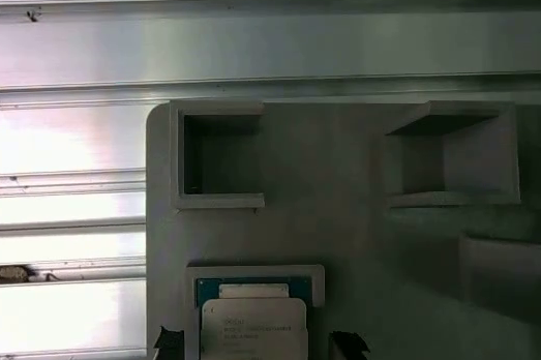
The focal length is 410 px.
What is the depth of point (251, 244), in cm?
18.1
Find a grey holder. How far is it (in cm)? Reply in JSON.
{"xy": [451, 152], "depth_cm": 17.9}
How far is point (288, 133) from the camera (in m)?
0.18
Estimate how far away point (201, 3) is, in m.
0.19
